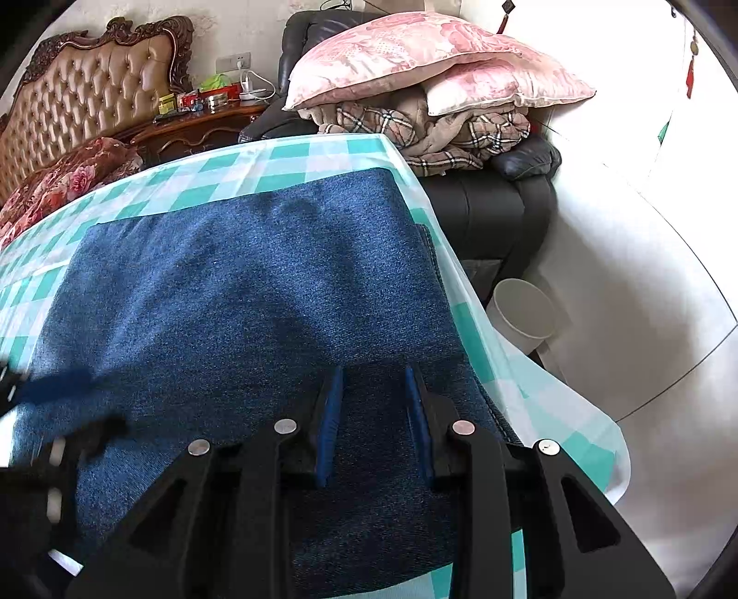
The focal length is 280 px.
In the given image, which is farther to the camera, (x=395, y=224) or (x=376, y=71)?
(x=376, y=71)

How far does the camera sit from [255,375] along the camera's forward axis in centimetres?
11.1

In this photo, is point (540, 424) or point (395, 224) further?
point (540, 424)

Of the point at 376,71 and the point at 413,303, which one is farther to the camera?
the point at 376,71

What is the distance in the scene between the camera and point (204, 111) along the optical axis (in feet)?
2.587

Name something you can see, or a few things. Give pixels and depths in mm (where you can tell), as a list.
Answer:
- tufted headboard [92,92]
- dark leather sofa [498,207]: 648 mm
- cluttered wooden nightstand [202,120]: 730 mm
- plaid blanket [442,129]: 573 mm
- white bucket [521,314]: 805 mm

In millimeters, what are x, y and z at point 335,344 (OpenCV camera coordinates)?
(-15, 17, 120)

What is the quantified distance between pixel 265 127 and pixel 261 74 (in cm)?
68.1

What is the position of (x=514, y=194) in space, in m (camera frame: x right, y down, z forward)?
(0.387, -0.300, 0.656)

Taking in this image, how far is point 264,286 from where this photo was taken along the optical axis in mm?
136

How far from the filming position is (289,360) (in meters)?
0.116

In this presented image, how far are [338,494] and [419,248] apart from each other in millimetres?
119

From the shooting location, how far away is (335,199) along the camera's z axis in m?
0.161

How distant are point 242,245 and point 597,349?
87.1 centimetres

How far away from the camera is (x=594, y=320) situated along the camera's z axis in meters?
0.624

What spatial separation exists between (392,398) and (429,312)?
4.3 centimetres

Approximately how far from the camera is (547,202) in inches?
26.44

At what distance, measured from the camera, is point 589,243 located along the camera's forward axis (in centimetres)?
61.4
